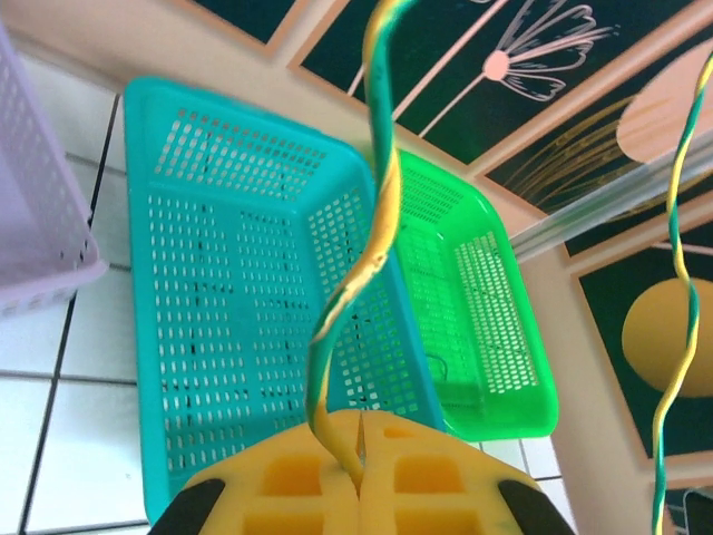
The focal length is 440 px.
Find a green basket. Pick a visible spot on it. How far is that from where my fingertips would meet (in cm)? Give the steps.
Where the fingertips would meet: at (360, 430), depth ~ 9.4 cm
Green basket: at (488, 367), depth ~ 64.1 cm
Forward = object depth - fingertip depth = 64.1 - 9.4 = 54.7 cm
Right of the fingertips ~ 19.4 cm
Down from the fingertips ~ 10.7 cm
Distance = sqrt(forward**2 + right**2 + down**2) = sqrt(54.7**2 + 19.4**2 + 10.7**2) = 59.0 cm
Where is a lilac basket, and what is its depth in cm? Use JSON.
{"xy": [48, 245], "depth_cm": 34.5}
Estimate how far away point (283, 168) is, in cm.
48.8
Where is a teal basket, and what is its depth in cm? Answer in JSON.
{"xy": [251, 206], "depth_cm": 50.5}
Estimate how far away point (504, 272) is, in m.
0.669
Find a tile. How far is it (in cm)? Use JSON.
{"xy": [90, 468], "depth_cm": 30.9}
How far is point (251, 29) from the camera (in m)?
0.453
